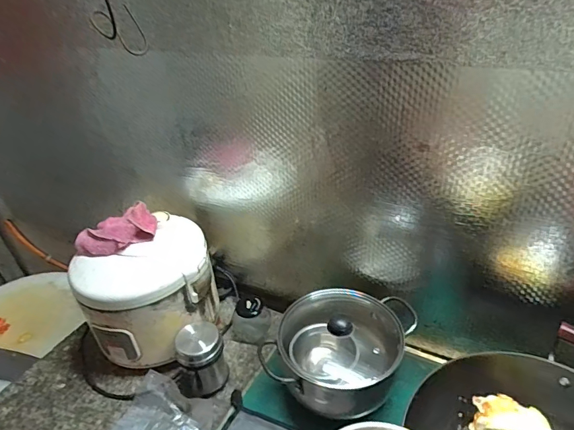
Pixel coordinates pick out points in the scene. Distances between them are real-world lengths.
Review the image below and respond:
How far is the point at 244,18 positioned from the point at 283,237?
0.45 meters

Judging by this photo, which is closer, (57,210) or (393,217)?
(393,217)

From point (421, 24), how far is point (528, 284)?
0.45 meters

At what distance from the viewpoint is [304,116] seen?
0.70 metres

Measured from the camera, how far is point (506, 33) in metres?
0.50

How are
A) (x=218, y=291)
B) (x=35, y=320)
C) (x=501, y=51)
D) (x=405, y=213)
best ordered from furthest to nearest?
1. (x=35, y=320)
2. (x=218, y=291)
3. (x=405, y=213)
4. (x=501, y=51)

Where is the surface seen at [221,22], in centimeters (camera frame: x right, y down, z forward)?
(-11.0, -32.6, 68.8)

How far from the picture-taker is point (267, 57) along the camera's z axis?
0.68 metres

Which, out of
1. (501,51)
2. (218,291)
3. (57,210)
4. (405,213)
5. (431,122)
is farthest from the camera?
(57,210)

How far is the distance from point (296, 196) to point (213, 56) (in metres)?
0.30

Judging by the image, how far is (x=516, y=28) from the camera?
1.620ft

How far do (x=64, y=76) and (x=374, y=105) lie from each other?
76.0 centimetres

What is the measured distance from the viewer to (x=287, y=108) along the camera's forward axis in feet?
2.31

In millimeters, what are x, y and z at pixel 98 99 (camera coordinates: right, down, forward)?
(-439, -270, 966)

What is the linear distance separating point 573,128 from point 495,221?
0.26m

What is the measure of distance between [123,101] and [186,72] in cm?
21.7

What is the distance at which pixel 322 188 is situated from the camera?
760 millimetres

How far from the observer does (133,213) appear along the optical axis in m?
0.77

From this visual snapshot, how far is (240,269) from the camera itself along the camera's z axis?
101.1cm

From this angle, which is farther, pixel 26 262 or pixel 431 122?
pixel 26 262

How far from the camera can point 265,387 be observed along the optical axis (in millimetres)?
784

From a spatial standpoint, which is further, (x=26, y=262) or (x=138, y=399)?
(x=26, y=262)

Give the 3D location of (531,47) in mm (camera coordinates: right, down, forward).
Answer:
(306, -210, 497)
